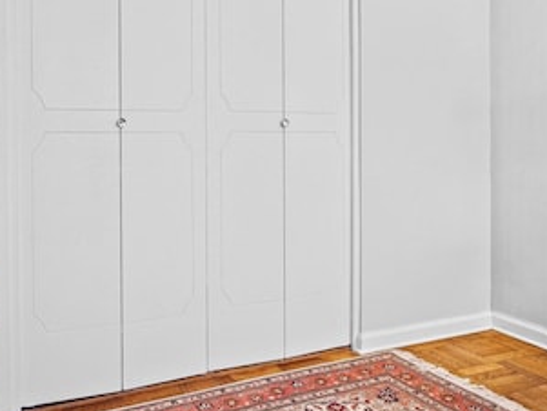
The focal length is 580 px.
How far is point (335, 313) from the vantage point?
3000 mm

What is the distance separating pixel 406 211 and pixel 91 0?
1.89m

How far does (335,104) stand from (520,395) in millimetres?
1483

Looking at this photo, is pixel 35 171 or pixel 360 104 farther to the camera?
pixel 360 104

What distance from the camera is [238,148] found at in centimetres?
264

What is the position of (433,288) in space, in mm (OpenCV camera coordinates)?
(834, 427, 3262)

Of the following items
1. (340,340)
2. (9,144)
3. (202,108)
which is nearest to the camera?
(9,144)

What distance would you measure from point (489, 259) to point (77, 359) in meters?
2.33

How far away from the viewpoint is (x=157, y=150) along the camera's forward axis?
242 cm

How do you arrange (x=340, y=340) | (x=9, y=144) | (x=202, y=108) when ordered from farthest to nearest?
1. (x=340, y=340)
2. (x=202, y=108)
3. (x=9, y=144)

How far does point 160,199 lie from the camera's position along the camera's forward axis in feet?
8.04

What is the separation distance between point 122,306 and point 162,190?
0.51m

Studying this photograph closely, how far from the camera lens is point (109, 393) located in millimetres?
2398

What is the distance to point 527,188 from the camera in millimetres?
3217

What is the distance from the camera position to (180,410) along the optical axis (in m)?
2.28

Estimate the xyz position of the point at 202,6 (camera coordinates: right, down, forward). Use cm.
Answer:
(-32, -88, 247)

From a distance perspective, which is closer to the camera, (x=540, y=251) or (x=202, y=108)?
(x=202, y=108)

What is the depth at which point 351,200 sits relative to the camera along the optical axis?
118 inches

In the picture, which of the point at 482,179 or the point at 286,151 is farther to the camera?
the point at 482,179

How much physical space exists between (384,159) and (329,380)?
1121 millimetres

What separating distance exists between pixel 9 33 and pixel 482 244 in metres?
2.70

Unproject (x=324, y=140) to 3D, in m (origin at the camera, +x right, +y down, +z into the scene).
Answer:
(0.24, -0.33, 2.88)

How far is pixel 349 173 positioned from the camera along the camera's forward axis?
2980 millimetres
